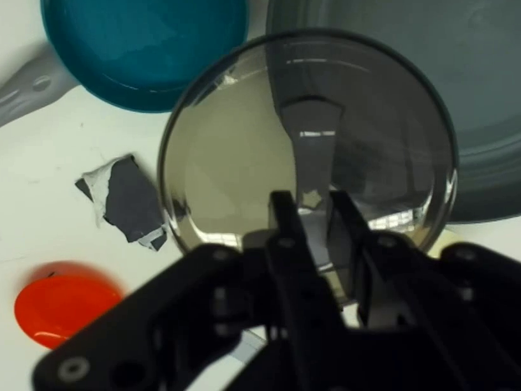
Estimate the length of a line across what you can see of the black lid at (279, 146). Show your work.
Actual span ≈ 11.1 cm
Endpoints: (175, 110), (451, 205)
Apparent span = √((451 − 175)² + (205 − 110)²) = 292 px
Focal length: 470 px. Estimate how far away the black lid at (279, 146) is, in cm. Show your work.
Distance from the camera = focal length × actual span / apparent span = 470 × 11.1 / 292 = 17.9 cm
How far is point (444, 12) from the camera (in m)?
0.273
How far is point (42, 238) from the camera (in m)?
0.373
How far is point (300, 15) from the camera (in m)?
0.268
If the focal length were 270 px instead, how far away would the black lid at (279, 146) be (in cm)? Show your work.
Distance from the camera = focal length × actual span / apparent span = 270 × 11.1 / 292 = 10.3 cm
